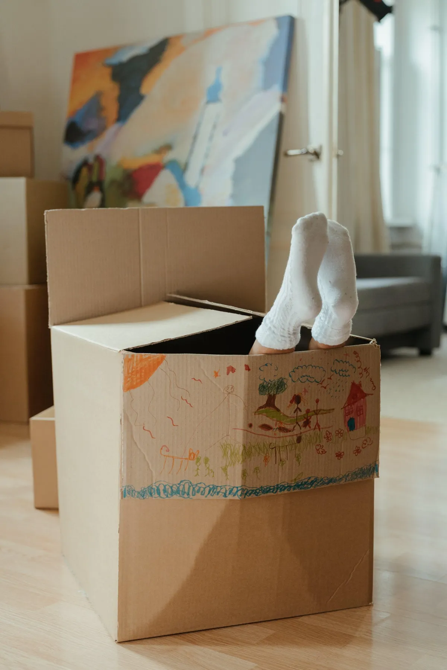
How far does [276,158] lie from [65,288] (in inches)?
53.3

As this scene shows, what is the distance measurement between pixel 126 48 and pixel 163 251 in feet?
5.88

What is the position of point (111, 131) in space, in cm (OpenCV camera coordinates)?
(-46, -83, 291)

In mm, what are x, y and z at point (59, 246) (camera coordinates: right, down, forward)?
(-309, -167, 1340)

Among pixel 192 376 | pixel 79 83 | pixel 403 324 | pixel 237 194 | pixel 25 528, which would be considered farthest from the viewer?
pixel 403 324

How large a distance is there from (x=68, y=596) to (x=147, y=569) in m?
0.25

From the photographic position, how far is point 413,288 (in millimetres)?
3723

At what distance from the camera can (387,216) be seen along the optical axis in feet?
17.1

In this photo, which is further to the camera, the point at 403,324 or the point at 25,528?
the point at 403,324

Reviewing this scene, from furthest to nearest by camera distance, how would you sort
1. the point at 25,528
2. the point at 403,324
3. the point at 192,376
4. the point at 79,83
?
the point at 403,324, the point at 79,83, the point at 25,528, the point at 192,376

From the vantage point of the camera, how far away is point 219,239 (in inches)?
60.7

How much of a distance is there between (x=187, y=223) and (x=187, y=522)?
0.66m

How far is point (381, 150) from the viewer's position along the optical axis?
16.9 feet

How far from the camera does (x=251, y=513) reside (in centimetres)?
112

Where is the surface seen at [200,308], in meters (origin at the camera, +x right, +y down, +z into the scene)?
(-0.04, -0.05, 1.36)

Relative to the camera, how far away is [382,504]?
5.63 ft

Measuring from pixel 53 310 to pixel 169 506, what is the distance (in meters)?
0.46

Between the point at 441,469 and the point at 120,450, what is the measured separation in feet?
4.01

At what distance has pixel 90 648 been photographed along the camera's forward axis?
1.10 meters

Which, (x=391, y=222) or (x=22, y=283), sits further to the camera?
(x=391, y=222)

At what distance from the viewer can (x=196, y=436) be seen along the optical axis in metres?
1.06

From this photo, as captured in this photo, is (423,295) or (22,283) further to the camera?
(423,295)

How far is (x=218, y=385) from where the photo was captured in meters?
1.05
